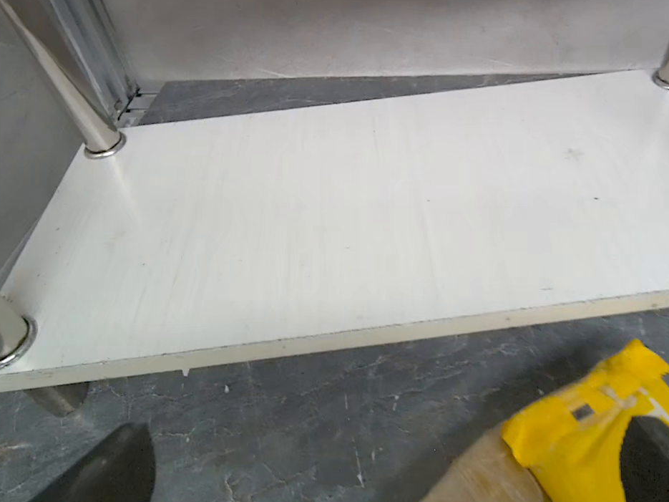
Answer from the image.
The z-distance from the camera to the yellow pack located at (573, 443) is 23.3 centimeters.
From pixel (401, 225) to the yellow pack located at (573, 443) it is 14.2 centimeters.
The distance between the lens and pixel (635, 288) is 24.9 centimeters.
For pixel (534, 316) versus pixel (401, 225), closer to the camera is pixel (534, 316).
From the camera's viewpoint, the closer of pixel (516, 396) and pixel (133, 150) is pixel (516, 396).
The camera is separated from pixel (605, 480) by 21.9 centimeters.
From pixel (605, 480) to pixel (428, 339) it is 12.7 centimeters.
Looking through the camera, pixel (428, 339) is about 32.3 centimeters away.
